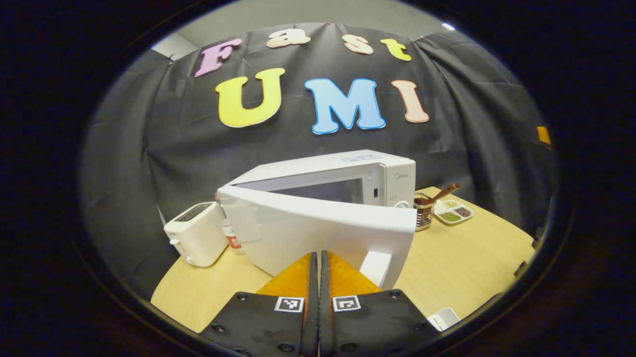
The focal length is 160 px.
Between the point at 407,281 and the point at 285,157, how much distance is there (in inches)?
26.37

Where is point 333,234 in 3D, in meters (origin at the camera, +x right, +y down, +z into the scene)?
(0.015, 0.060, 0.140)

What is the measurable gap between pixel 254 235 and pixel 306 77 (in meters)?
0.743

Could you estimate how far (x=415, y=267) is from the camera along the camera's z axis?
28.6 cm

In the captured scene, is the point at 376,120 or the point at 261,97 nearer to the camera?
the point at 261,97

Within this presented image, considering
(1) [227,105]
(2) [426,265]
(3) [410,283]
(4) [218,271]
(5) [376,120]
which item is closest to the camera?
(3) [410,283]

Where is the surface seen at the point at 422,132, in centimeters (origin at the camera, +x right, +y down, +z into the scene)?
(57.9, -29.4, 71.2)

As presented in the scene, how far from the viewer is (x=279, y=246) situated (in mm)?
205

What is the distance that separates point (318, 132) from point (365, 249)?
62.6 centimetres

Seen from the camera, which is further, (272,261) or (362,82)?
(362,82)

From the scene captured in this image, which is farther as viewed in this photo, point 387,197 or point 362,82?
point 362,82

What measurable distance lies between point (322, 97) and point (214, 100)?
51.8 cm

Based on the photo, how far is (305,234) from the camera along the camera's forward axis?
0.162 meters

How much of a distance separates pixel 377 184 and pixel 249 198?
258 mm

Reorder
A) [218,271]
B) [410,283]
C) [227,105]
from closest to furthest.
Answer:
[410,283] → [218,271] → [227,105]

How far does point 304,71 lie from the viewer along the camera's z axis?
59.0cm

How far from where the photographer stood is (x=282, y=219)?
0.175 meters

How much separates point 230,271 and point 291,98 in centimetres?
78.1

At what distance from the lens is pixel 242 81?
565 millimetres

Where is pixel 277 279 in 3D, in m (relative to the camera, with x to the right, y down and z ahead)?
(-0.029, 0.081, 0.089)

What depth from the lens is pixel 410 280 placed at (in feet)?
0.823

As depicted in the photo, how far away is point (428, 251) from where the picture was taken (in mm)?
327

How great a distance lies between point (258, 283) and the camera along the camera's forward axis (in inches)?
12.08
